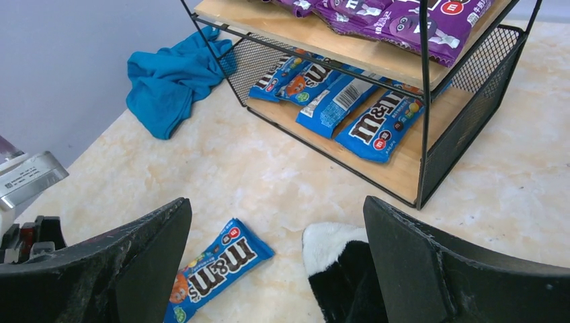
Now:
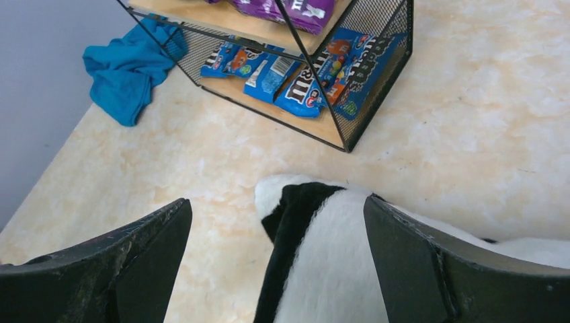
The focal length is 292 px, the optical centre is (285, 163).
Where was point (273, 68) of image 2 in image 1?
[336, 100]
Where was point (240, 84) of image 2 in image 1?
[294, 112]
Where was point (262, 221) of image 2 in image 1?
[310, 277]
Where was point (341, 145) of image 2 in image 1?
[411, 199]
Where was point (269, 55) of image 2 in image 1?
[331, 85]
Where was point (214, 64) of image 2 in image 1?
[267, 87]
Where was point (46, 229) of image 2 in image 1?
hidden
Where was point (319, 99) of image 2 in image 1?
[391, 142]
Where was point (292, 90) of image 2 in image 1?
[358, 128]
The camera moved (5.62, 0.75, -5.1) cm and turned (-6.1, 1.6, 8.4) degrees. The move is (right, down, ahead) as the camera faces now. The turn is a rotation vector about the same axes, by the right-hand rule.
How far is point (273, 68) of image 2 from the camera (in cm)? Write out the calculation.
Same point in image 1: (336, 100)
Lens distortion: small
Without the rotation = (336, 100) rotated by (6.1, -1.6, -8.4) degrees = (317, 61)
Parallax in x = 317 - 273 = 44 px
Pixels from centre = 317 - 285 = 32 px
Depth = (focal length * move right - pixels from centre * move ahead) / parallax = (292 * 5.62 - 32 * (-5.1)) / 44 = (1641.04 - (-163.2)) / 44 = 1804.24 / 44 = 41.0 cm
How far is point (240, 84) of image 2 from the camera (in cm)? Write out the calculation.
Same point in image 1: (294, 112)
Lens distortion: small
Without the rotation = (294, 112) rotated by (6.1, -1.6, -8.4) degrees = (276, 79)
Parallax in x = 276 - 240 = 36 px
Pixels from centre = 276 - 285 = -9 px
Depth = (focal length * move right - pixels from centre * move ahead) / parallax = (292 * 5.62 - (-9) * (-5.1)) / 36 = (1641.04 - 45.9) / 36 = 1595.14 / 36 = 44.3 cm
